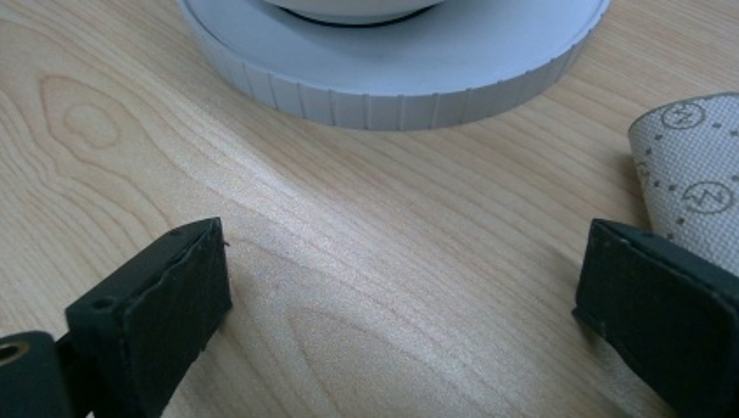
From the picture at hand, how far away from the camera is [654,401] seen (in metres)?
0.09

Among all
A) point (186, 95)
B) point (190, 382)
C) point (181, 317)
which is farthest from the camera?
point (186, 95)

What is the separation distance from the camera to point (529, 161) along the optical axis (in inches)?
4.55

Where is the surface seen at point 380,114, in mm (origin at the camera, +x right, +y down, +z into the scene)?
(3, -29, 115)

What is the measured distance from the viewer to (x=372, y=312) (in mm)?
94

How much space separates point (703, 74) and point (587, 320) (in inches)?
4.24

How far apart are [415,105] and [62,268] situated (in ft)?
0.35

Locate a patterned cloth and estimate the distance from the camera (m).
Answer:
(694, 175), 0.089 m

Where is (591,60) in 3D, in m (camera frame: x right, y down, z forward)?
(0.080, -0.054, 0.136)

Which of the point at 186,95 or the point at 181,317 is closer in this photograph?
the point at 181,317

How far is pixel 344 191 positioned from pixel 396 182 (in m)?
0.02

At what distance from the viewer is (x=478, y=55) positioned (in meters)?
0.12

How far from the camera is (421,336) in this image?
92mm

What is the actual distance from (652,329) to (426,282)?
47 mm

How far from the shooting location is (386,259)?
0.10 metres

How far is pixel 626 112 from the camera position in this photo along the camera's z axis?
12.5 cm

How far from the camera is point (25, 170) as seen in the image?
11.5 centimetres

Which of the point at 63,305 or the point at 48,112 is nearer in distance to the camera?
the point at 63,305
